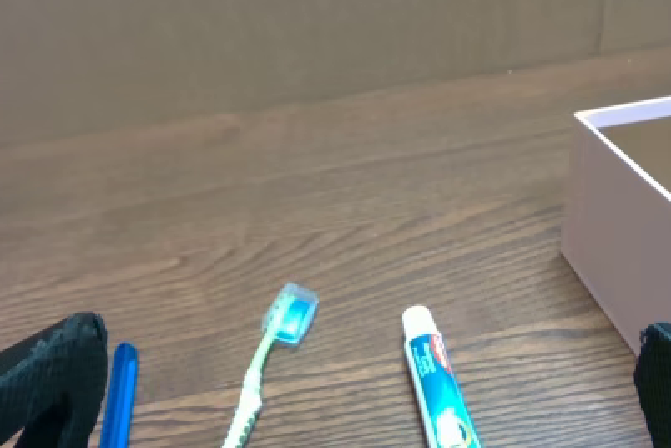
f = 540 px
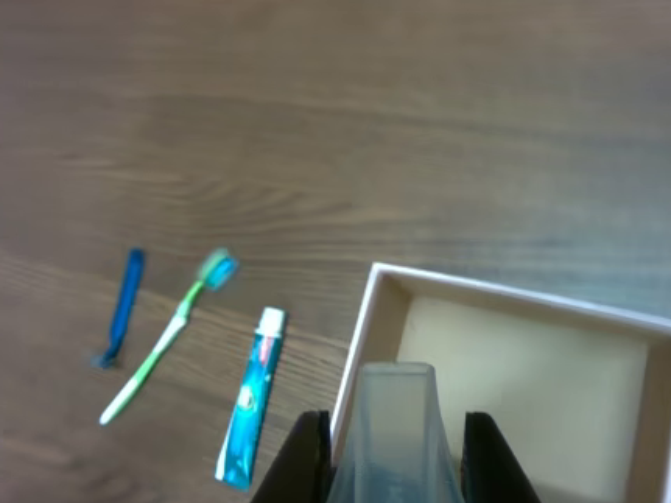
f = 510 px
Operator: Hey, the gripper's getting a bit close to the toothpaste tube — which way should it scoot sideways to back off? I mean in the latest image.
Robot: right
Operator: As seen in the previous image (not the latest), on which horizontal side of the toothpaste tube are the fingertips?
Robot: left
